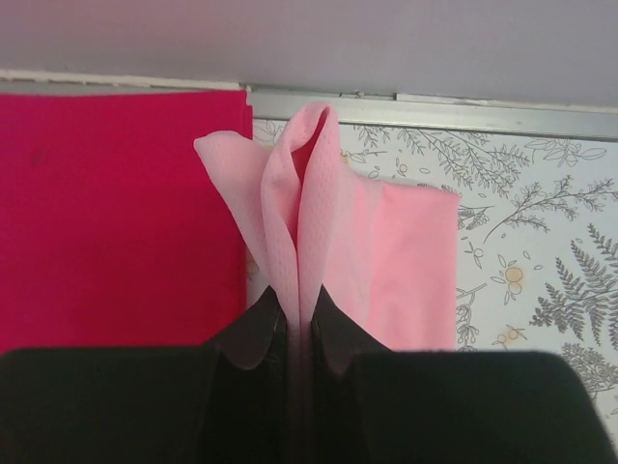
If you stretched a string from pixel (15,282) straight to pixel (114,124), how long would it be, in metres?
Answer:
0.127m.
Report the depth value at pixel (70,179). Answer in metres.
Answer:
0.263m.
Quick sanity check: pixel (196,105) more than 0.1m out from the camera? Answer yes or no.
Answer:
Yes.
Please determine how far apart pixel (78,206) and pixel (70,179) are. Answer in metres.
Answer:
0.021m.
